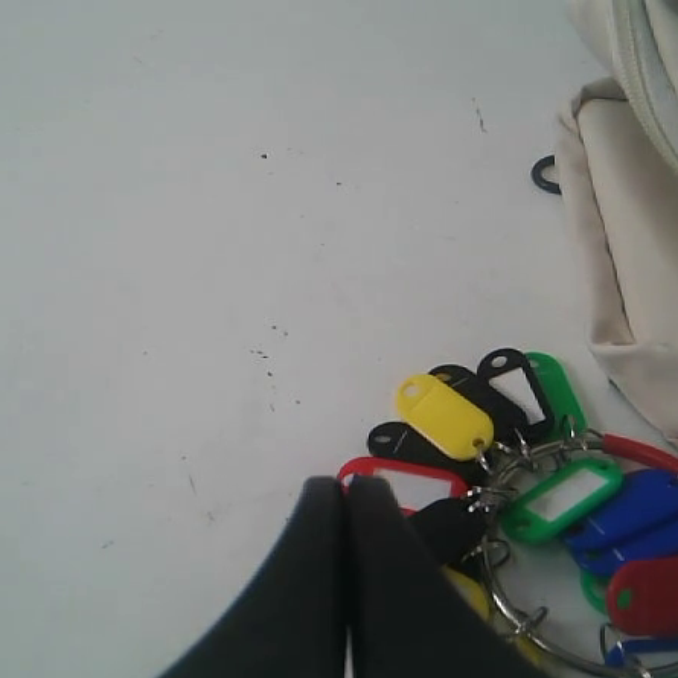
how wide would u say the yellow tag at (444, 415) is
Roughly is fine. around 2cm
What depth would a depth sensor at the camera report for the yellow tag at (444, 415)? Roughly is fine. around 28cm
